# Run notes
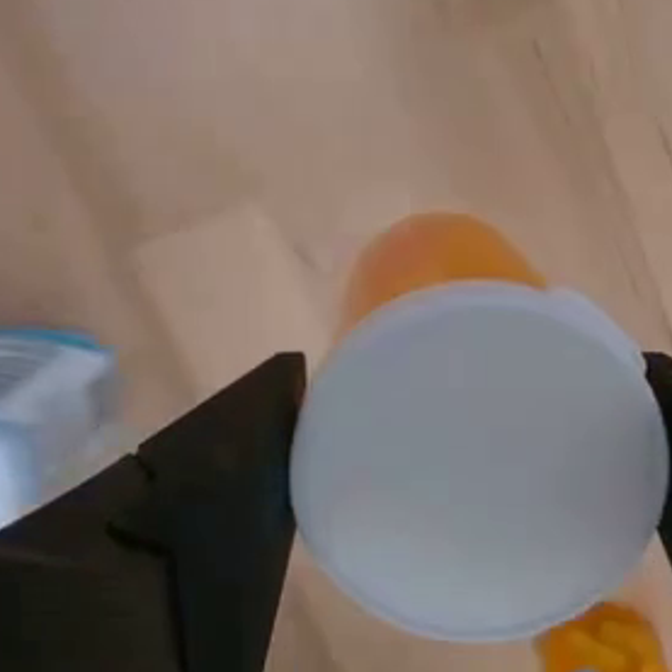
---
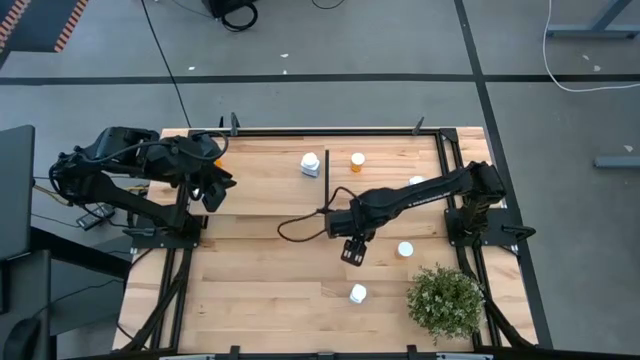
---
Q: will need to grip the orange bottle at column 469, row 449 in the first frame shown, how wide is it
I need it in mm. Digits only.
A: 43
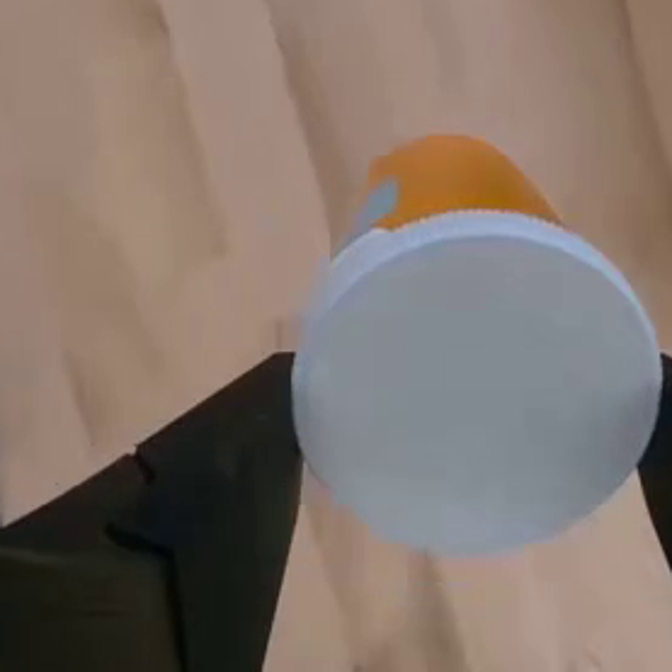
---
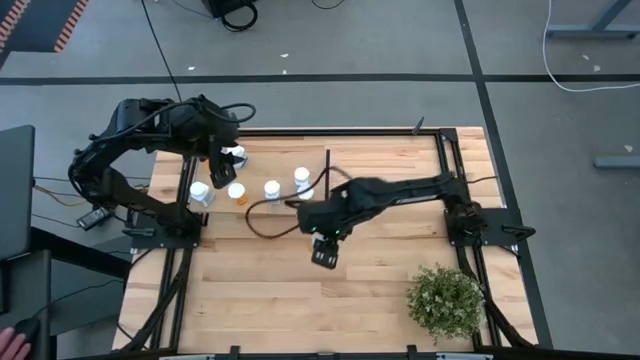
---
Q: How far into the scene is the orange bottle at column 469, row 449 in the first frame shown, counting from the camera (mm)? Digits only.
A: 88
